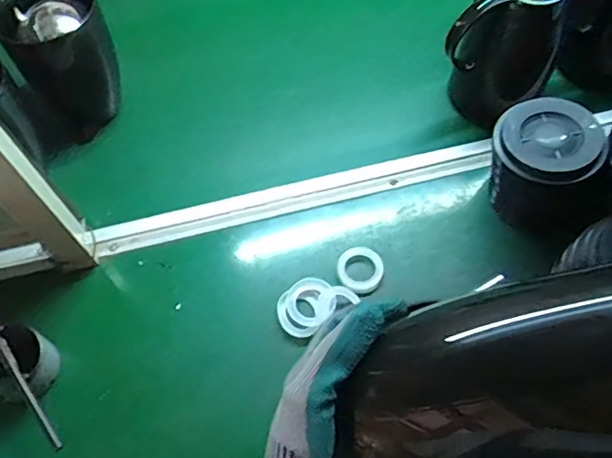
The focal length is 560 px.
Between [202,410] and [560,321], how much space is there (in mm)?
502

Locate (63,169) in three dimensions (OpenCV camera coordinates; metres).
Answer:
(-0.369, -0.090, 0.860)

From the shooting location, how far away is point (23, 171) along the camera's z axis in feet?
1.82

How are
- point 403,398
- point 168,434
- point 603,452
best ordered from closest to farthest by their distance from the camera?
point 603,452, point 403,398, point 168,434

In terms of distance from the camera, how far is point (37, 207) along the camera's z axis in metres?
0.60

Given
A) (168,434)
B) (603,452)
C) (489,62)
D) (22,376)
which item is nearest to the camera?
(603,452)

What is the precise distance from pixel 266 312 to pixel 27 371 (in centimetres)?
28.1

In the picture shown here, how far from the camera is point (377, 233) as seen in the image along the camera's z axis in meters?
0.74

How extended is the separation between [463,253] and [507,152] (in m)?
0.14

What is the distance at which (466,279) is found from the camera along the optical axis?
2.340ft

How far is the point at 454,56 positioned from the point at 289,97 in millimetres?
289

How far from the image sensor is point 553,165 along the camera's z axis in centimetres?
63.4

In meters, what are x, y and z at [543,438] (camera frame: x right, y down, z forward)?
(0.129, 0.114, 0.307)

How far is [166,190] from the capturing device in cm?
89.2

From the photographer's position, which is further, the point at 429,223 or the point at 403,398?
the point at 429,223

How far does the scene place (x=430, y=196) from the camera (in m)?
0.78

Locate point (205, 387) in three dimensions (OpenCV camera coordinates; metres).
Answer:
(-0.126, 0.199, 0.712)

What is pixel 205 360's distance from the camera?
0.72 meters

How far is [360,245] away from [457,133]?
0.23 metres

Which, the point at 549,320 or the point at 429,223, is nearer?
the point at 549,320

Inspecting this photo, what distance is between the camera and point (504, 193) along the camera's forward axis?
0.74 metres

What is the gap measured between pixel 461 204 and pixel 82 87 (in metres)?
0.56

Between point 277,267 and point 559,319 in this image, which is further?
point 277,267
